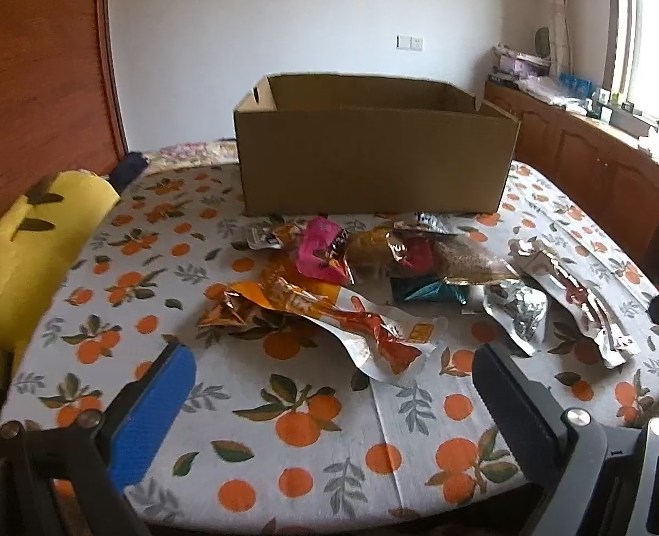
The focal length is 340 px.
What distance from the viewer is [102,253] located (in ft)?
1.03

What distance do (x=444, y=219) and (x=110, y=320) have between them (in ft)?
1.18

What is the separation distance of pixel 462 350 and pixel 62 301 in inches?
14.34

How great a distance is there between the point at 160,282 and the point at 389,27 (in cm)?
208.1

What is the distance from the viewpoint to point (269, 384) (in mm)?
210

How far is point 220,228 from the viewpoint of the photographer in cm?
34.9

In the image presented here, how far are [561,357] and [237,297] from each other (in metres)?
0.26

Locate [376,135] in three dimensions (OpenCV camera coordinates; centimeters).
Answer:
(4.5, -12.9, 30.7)

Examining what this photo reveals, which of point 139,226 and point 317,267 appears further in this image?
point 139,226

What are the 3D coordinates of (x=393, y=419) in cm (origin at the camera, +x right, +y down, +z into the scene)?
(3.9, 9.4, 19.1)

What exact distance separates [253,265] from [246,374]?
0.12 meters

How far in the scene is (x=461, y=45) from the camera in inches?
68.20

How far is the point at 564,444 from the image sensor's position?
0.06 meters

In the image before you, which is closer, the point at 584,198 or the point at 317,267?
the point at 317,267

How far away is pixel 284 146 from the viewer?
31.1 cm

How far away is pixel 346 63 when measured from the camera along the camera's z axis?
1.79 m

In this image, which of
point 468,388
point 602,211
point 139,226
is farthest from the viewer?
point 602,211

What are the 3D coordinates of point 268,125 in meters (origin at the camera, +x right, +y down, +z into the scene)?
(-0.058, -0.134, 0.294)

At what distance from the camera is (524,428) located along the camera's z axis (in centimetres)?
7.2

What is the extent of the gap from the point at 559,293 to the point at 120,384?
36.9 cm

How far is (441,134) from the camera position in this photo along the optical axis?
1.009 ft

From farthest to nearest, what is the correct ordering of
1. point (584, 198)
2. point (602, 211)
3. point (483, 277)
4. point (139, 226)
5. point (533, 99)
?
1. point (533, 99)
2. point (584, 198)
3. point (602, 211)
4. point (139, 226)
5. point (483, 277)

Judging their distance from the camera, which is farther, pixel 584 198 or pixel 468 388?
pixel 584 198
